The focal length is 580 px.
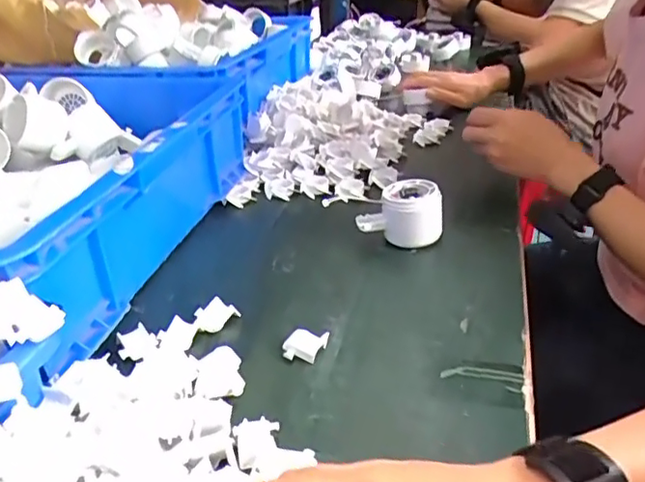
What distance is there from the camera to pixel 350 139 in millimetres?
768

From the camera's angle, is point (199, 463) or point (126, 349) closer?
point (199, 463)

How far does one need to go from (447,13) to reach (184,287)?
43.40 inches

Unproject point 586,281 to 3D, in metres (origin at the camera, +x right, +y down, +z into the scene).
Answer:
(0.303, 0.047, 0.667)

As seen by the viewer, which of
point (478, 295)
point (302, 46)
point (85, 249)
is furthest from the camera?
point (302, 46)

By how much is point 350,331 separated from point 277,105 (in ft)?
1.478

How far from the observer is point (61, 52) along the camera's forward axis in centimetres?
79.1

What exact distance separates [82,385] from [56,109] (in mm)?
392

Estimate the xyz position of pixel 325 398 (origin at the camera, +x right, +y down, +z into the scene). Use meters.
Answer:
(0.002, 0.112, 0.414)

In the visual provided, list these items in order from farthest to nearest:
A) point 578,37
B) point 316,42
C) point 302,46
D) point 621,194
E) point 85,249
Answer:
point 316,42
point 302,46
point 578,37
point 621,194
point 85,249

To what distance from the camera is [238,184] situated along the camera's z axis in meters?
0.700

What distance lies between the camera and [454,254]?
570 mm

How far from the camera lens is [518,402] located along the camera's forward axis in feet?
1.312

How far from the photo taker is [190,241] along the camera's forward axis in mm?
611

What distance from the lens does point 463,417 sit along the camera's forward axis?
1.297ft

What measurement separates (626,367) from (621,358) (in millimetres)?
12

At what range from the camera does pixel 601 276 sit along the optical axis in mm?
663

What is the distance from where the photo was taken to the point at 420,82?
924 millimetres

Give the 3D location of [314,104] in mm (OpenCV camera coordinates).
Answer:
(-12, -197, 837)

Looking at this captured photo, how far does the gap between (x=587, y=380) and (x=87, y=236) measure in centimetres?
58.0

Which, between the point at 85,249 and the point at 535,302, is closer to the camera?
the point at 85,249

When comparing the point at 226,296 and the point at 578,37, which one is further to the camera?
the point at 578,37

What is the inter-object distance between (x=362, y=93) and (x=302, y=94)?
0.142m
